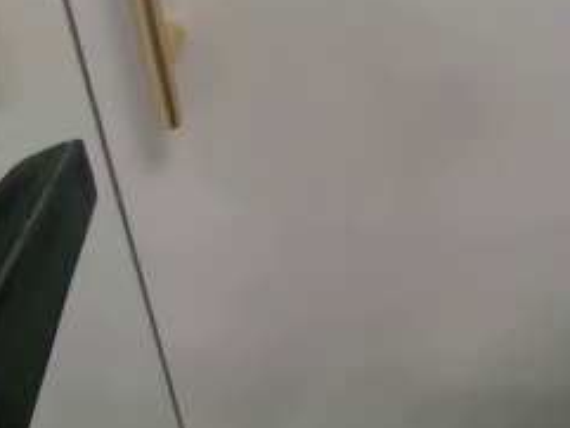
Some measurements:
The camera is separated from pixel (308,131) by 0.311 metres.
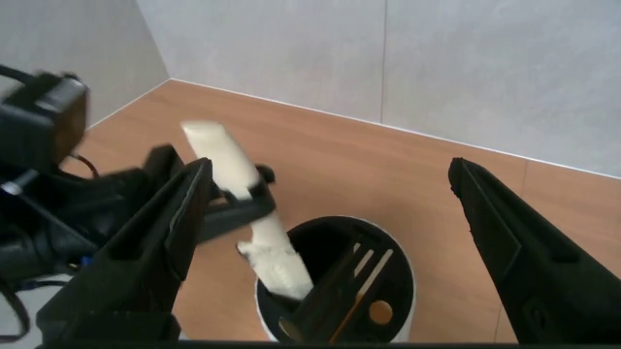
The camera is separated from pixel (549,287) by 0.073 metres.
